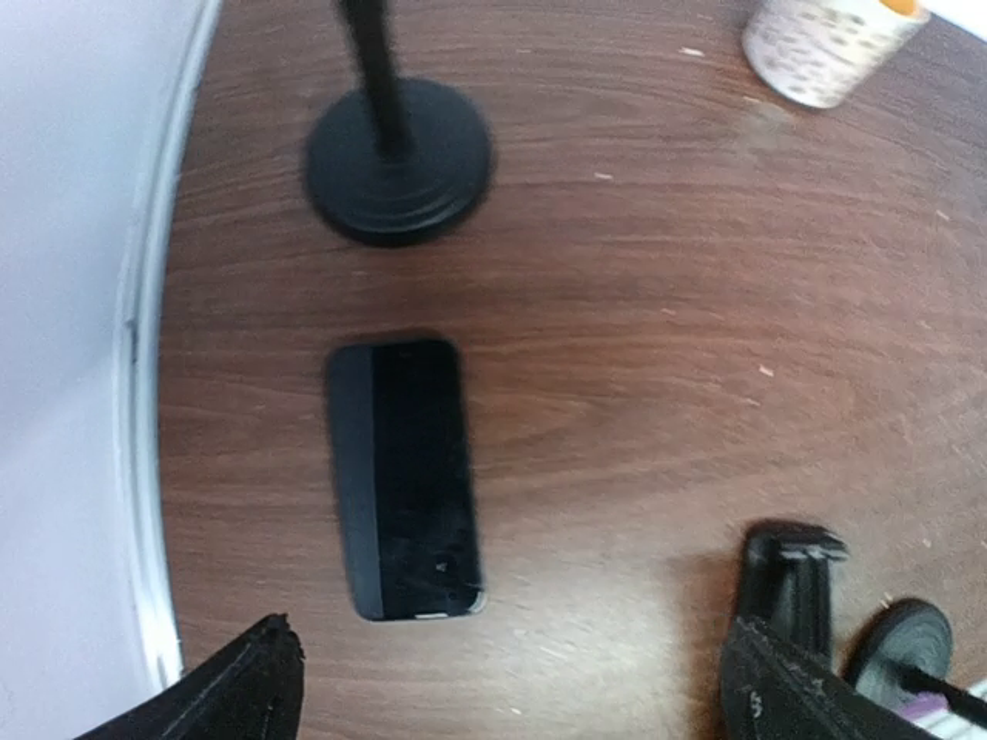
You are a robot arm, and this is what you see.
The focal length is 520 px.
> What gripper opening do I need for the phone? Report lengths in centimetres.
7.0 cm
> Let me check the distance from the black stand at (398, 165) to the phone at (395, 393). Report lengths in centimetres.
12.8 cm
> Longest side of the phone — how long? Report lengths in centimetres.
14.5 cm
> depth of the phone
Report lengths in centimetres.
26.4 cm
